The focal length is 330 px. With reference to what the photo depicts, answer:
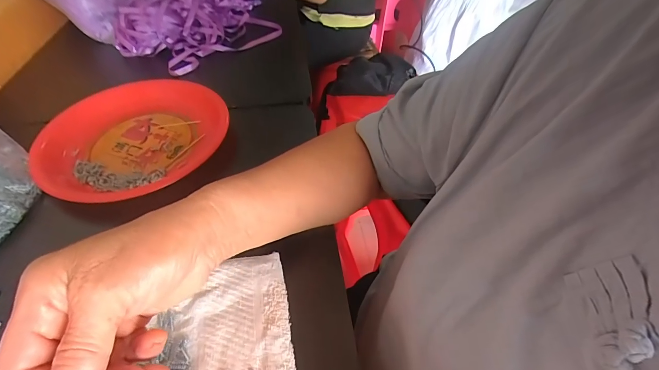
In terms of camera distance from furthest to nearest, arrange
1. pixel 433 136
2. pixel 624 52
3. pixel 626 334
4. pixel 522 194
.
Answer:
pixel 433 136, pixel 522 194, pixel 624 52, pixel 626 334

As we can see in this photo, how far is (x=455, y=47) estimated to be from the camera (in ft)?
4.50

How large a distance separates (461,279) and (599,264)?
0.255 feet

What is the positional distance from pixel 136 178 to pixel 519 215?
15.21 inches

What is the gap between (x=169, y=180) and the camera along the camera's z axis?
37.1cm

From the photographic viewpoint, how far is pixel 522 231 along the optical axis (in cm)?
19.8

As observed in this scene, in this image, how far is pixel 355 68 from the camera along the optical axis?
3.096 feet

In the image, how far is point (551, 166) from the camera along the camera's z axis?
19.0 cm

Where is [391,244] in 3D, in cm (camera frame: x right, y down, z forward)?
(13.8, 13.3, 72.9)

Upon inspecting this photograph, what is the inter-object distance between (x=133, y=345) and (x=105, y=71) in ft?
1.93

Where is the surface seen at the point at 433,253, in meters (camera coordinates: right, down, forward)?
(0.080, 0.053, 0.250)

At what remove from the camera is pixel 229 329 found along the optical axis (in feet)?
0.88

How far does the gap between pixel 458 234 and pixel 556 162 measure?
77mm

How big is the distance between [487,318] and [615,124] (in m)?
0.13

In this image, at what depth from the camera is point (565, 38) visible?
186 millimetres

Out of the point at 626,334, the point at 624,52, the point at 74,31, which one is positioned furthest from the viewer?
the point at 74,31

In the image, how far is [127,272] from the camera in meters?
0.17

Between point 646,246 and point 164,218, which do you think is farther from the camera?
point 164,218

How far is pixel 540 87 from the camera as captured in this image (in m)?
0.20

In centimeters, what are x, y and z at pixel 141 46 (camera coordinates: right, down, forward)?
(-33.3, -24.6, 57.7)

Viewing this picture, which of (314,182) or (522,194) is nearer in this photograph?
(522,194)

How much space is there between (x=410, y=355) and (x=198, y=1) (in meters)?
0.65

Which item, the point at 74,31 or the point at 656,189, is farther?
the point at 74,31
